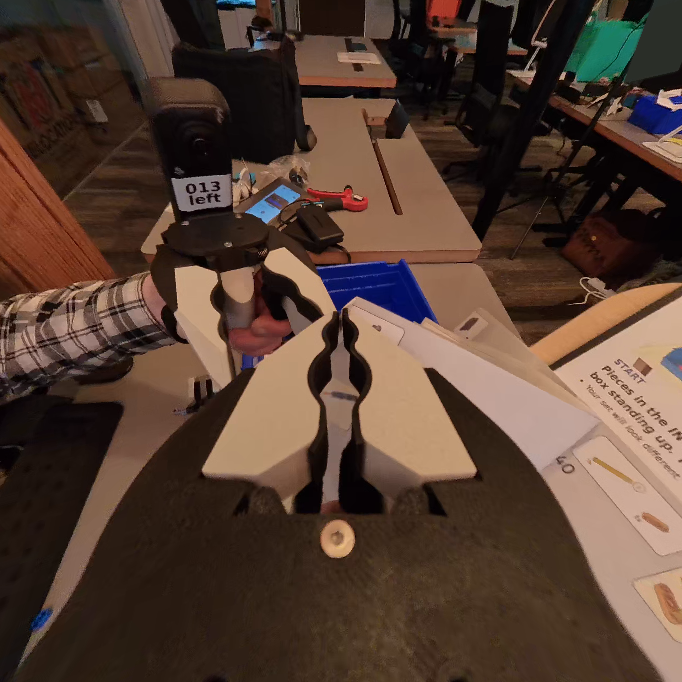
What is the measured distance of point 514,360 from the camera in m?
0.18

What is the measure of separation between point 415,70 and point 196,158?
15.590ft

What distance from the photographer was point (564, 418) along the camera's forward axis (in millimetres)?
159

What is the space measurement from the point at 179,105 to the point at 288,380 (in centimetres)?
17.0

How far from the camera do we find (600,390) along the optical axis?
0.559ft

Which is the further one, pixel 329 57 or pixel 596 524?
pixel 329 57

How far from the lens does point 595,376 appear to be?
173 millimetres

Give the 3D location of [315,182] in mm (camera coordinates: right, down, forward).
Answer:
(-75, -461, 830)

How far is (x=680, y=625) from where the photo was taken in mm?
130

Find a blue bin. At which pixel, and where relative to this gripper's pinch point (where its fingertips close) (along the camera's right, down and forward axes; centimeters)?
(372, 287), offset (5.9, -8.5, 38.8)

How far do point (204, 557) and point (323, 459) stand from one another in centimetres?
3.4

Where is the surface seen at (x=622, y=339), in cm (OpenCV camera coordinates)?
(16.7, -0.1, 16.9)

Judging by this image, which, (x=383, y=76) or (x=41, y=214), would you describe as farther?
(x=383, y=76)

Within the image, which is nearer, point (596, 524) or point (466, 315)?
point (596, 524)

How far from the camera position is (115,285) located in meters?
0.30

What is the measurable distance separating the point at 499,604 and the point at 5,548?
1.672 feet

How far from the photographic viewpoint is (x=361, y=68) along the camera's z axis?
1.42 metres

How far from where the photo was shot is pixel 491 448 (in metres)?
0.07
